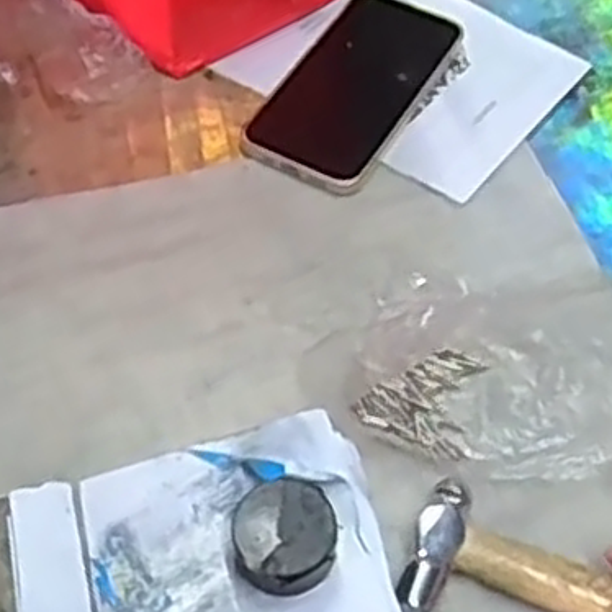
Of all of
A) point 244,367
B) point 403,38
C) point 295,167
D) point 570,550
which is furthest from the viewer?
point 403,38

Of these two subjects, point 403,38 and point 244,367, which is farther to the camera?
point 403,38

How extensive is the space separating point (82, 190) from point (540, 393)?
25.4 centimetres

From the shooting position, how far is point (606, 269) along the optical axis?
53.6cm

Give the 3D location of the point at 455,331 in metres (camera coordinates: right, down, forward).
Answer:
(0.071, 0.012, 0.515)

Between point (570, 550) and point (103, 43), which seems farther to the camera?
point (103, 43)

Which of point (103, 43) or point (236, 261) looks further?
point (103, 43)

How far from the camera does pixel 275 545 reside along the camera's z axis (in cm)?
39.7

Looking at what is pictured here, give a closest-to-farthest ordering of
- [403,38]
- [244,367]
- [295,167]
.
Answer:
[244,367]
[295,167]
[403,38]

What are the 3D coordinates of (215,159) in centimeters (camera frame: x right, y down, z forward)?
(-4.8, -7.8, 57.1)

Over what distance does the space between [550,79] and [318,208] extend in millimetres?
168

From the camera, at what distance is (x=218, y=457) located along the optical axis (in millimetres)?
435

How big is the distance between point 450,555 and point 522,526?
0.038m

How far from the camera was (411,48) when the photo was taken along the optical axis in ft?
2.025

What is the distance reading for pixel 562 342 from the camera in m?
0.510

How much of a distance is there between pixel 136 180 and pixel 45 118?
0.069m

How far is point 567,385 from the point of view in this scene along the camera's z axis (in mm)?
501

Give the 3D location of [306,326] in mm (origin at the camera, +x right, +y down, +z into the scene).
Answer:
(0, 9, 517)

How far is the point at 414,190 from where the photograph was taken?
56.6 centimetres

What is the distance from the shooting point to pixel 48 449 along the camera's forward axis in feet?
1.576

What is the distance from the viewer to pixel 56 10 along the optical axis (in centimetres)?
61.1

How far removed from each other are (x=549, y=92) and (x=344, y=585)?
326 mm

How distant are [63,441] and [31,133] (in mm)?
188
